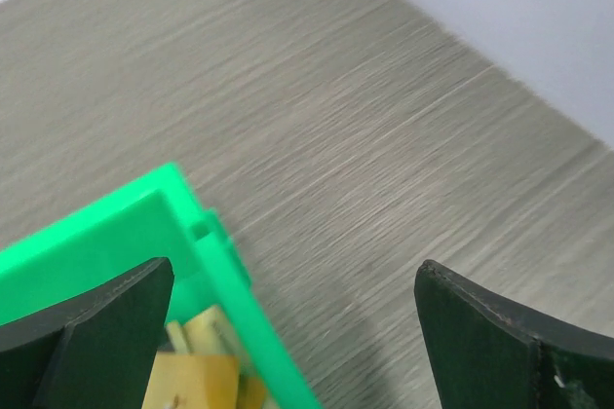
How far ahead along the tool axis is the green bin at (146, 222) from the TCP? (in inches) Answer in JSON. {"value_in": 1.1}
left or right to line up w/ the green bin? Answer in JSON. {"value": "left"}
